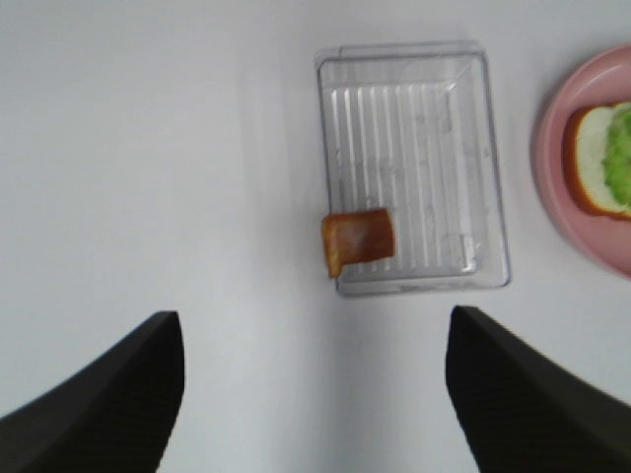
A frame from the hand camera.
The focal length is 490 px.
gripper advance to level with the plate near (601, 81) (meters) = 0.334
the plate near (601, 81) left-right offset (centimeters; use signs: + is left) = -25.5
